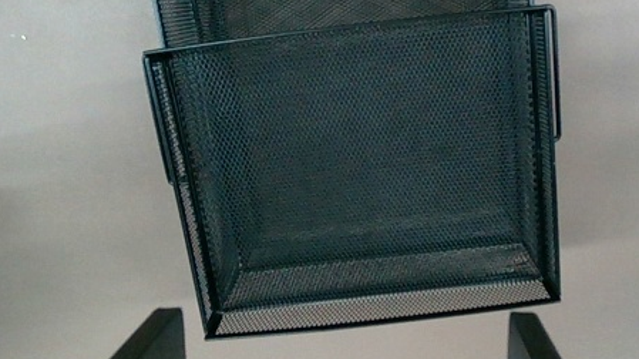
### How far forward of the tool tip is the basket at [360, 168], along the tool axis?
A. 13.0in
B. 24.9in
A

